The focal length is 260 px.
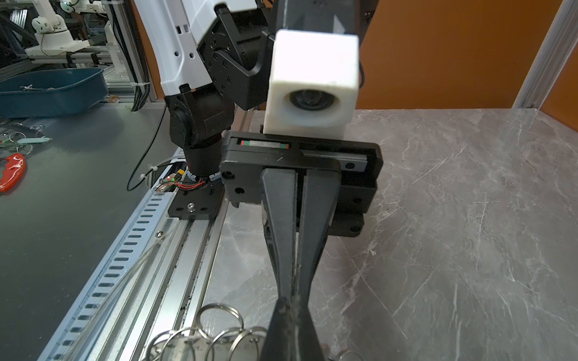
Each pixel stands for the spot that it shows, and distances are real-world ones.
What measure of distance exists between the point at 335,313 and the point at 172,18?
1.167 ft

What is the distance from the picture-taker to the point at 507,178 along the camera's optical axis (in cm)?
43.5

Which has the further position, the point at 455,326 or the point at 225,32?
the point at 455,326

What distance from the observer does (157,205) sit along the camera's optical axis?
397 mm

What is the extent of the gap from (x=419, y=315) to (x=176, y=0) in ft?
1.365

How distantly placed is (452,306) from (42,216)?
0.542 meters

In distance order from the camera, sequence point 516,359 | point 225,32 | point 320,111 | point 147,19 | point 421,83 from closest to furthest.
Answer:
point 320,111
point 225,32
point 516,359
point 147,19
point 421,83

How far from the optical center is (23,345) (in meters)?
0.261

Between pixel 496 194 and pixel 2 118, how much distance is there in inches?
40.99

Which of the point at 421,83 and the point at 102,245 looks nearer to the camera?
the point at 102,245

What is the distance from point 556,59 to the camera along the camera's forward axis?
59.8 centimetres

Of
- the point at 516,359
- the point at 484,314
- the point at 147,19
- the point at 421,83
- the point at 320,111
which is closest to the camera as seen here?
the point at 320,111

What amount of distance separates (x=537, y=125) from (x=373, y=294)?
582mm

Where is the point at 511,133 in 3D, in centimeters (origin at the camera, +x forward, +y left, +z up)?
(54.0, -47.0, 9.4)

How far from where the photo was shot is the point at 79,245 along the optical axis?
344 mm

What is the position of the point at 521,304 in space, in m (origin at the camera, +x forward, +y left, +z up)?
(0.281, -0.245, -0.121)

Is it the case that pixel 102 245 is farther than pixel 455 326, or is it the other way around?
pixel 102 245

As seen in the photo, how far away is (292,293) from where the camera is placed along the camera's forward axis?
0.417 feet

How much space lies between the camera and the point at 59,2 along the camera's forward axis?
3.084 ft

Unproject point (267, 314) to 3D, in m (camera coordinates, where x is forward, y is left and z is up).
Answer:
(0.278, 0.022, -0.128)

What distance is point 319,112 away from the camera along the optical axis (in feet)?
0.392

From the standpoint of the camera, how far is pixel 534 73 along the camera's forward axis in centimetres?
63.7

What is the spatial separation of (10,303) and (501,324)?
0.510m
